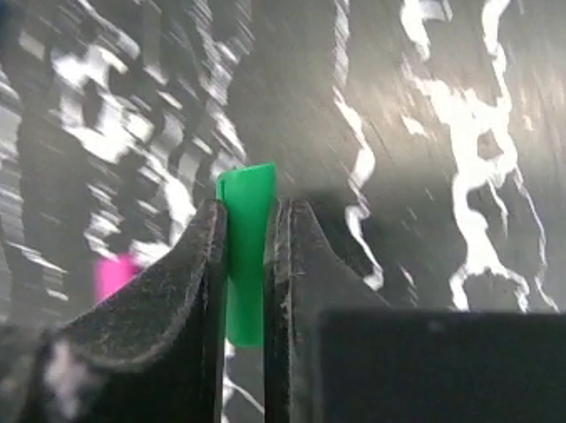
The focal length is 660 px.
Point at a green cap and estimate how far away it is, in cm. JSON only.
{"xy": [246, 189], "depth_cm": 14.2}
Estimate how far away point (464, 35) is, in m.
0.22
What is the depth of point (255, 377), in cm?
22.7
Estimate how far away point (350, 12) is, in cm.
22.8
